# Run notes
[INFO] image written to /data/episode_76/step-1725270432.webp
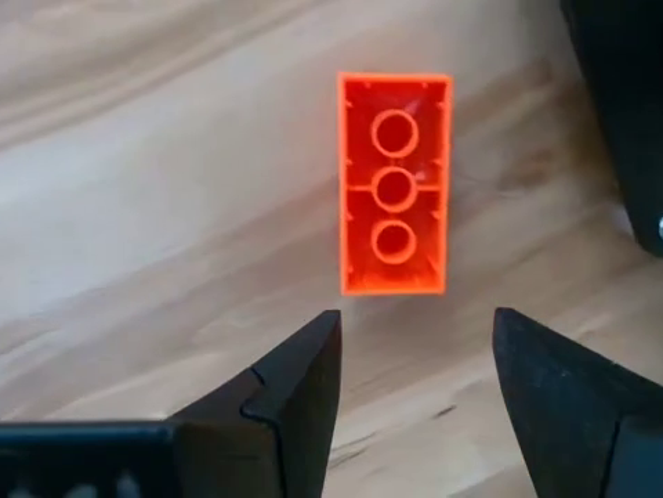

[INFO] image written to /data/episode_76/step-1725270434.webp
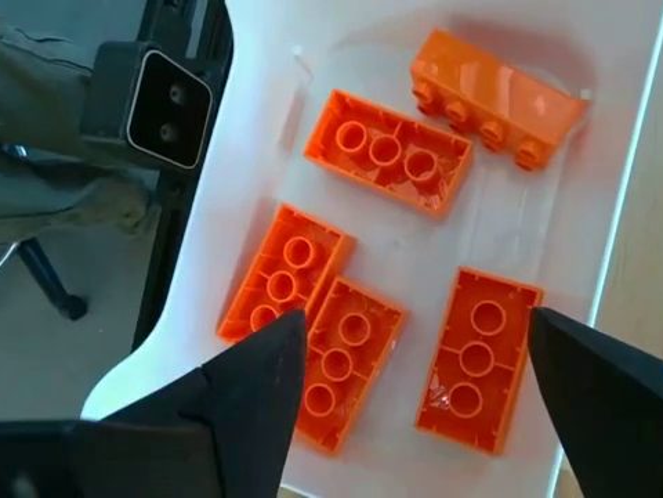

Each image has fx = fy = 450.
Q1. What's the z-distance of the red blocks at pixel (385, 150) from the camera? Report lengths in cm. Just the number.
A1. 18.8

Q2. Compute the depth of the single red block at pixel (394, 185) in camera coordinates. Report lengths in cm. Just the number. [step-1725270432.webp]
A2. 13.4

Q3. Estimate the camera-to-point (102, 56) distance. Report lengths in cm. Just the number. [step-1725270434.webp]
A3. 19.3

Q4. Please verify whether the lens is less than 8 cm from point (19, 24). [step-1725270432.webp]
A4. No.

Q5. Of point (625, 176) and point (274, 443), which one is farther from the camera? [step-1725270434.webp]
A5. point (625, 176)

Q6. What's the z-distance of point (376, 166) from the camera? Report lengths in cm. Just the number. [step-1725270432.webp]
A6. 13.3

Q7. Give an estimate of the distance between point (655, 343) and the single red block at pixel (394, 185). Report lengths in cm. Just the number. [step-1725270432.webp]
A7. 12.8

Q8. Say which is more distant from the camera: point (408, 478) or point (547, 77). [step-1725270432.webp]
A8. point (408, 478)

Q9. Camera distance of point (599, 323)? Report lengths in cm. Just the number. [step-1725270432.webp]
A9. 16.5

